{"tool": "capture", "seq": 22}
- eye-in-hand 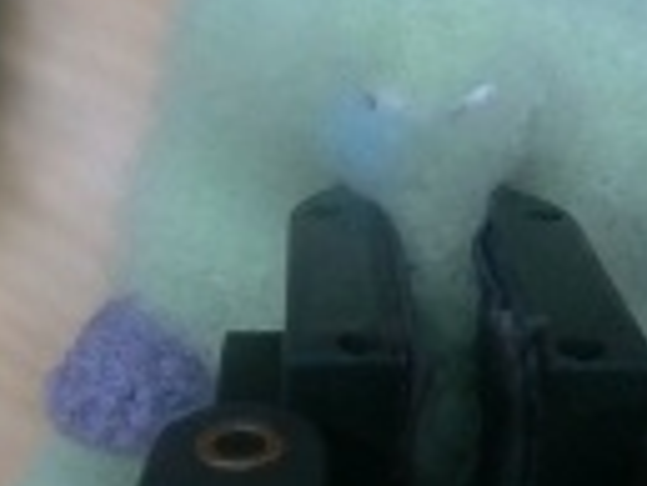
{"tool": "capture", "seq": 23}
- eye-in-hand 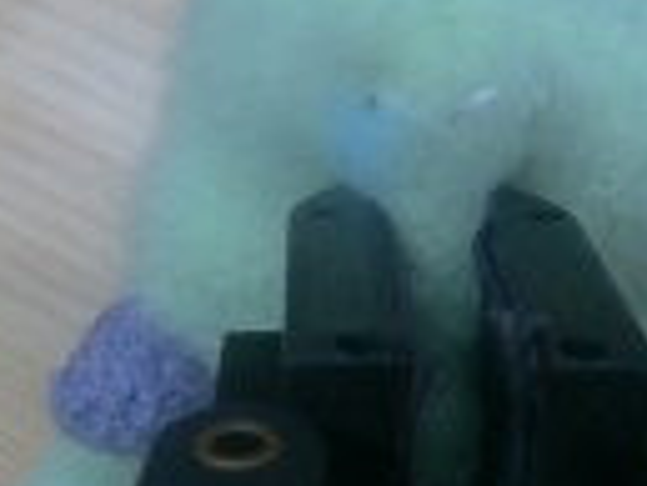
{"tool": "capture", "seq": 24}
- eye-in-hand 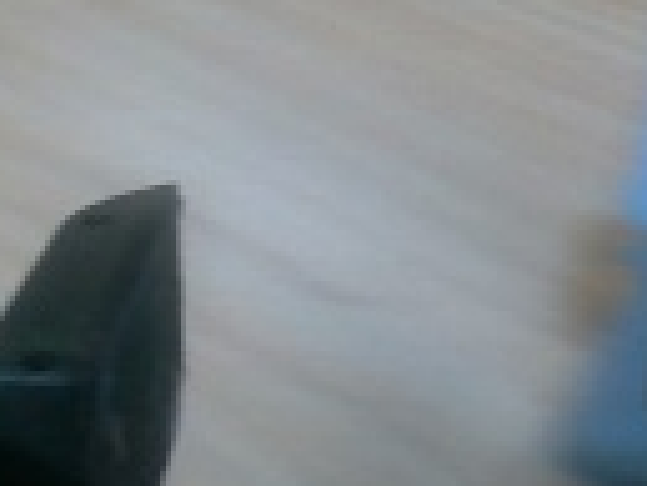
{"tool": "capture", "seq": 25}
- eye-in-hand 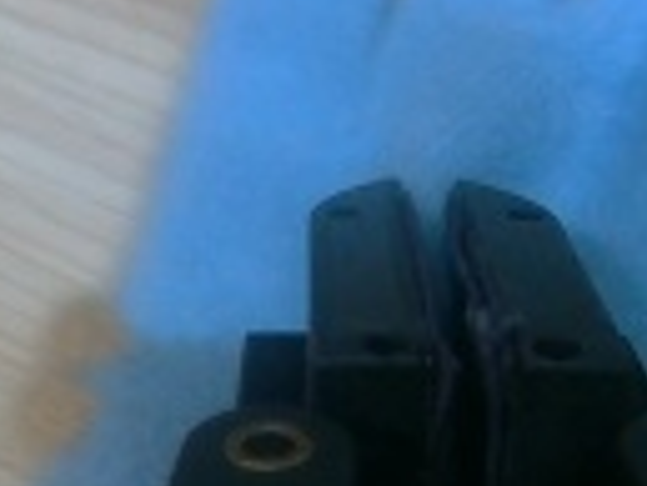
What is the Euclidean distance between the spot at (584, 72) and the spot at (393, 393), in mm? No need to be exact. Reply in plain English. Estimated: 69 millimeters.
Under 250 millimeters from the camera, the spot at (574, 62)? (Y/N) Y
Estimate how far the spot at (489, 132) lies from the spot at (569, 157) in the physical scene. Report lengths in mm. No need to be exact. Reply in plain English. I'd say 10 millimeters.
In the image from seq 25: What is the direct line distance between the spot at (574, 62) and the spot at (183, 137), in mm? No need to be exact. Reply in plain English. Roughly 49 millimeters in a straight line.
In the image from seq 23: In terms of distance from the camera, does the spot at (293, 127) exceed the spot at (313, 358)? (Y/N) Y
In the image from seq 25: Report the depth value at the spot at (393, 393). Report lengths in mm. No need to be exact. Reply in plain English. About 79 millimeters.
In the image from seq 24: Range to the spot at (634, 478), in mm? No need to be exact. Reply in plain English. Maybe 159 millimeters.
